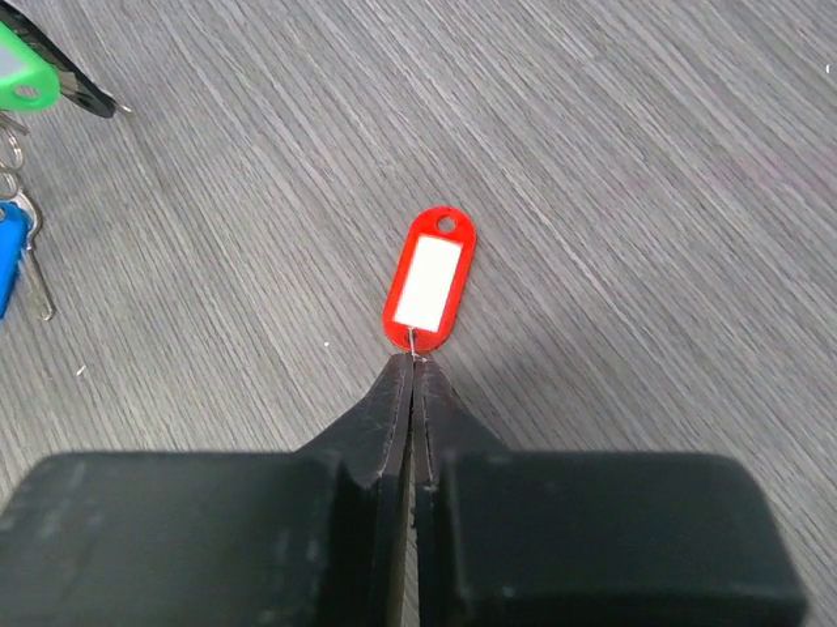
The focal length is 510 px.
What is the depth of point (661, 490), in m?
0.033
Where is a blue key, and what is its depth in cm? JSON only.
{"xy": [13, 218], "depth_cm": 18.3}
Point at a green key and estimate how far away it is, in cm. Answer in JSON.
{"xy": [30, 85], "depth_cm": 13.9}
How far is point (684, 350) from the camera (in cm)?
15.0
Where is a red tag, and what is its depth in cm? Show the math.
Position in the image: (432, 273)
Opposite edges: (408, 349), (452, 208)
Size in the image = √((452 - 408)² + (349 - 208)²) = 148 px
Actual size ≈ 4.8 cm
Distance = focal length × actual size / size in the image = 510 × 4.8 / 148 = 16.5 cm
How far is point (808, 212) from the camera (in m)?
0.155
